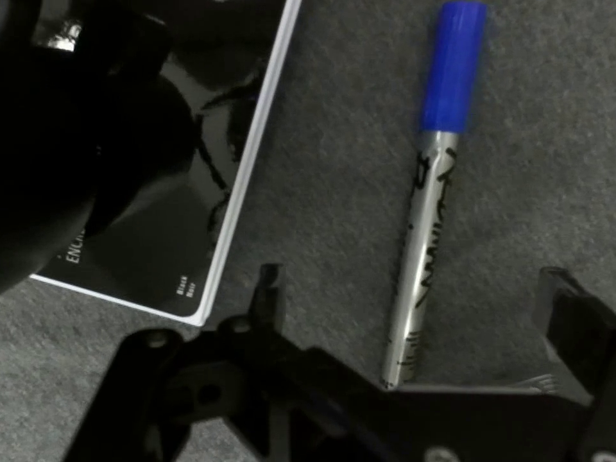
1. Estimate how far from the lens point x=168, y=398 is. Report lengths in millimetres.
95 mm
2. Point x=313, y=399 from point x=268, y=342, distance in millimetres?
27 mm
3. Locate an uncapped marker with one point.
not in this picture
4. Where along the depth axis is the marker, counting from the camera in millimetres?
185 mm
